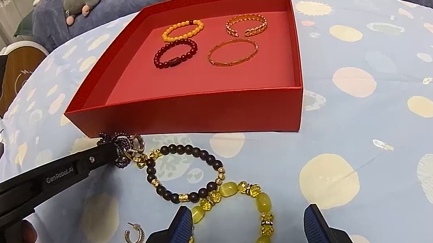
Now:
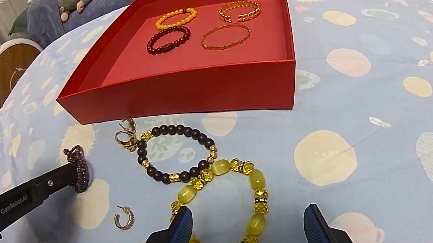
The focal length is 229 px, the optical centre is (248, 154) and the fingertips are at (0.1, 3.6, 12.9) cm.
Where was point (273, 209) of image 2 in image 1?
[278, 231]
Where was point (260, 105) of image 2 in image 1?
[267, 127]
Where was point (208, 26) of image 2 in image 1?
[214, 40]
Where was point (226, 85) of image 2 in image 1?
[235, 109]
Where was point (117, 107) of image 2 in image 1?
[124, 123]
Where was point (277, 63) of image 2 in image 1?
[283, 89]
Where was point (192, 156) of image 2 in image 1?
[200, 177]
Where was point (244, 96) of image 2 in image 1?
[251, 117]
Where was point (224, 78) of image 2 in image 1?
[233, 102]
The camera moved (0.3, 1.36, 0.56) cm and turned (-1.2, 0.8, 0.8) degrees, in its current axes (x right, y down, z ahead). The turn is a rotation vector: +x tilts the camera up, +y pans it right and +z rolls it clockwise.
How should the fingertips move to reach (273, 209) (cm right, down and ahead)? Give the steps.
In image 1: (278, 231)
Lens distortion: too large to triangulate
Depth by eye ≈ 14.5 cm
Right of the camera = (x − centre x) × depth ÷ focal length = (273 − 248) × 14.5 ÷ 229 = 1.6 cm
Down from the camera = (y − centre y) × depth ÷ focal length = (209 − 154) × 14.5 ÷ 229 = 3.5 cm
Offset = (right, down, depth) − fingertips = (1.6, 3.5, 14.5) − (0.1, 3.6, 12.9) = (1.5, -0.1, 1.6) cm
Between the fingers? no
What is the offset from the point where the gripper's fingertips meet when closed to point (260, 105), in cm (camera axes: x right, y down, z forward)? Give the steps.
In image 1: (267, 127)
Lens distortion: too large to triangulate
Depth by eye ≈ 17.7 cm
Right of the camera = (x − centre x) × depth ÷ focal length = (260 − 248) × 17.7 ÷ 229 = 0.9 cm
Down from the camera = (y − centre y) × depth ÷ focal length = (105 − 154) × 17.7 ÷ 229 = -3.8 cm
Offset = (right, down, depth) − fingertips = (0.9, -3.8, 17.7) − (0.1, 3.6, 12.9) = (0.8, -7.4, 4.8) cm
Between the fingers? no
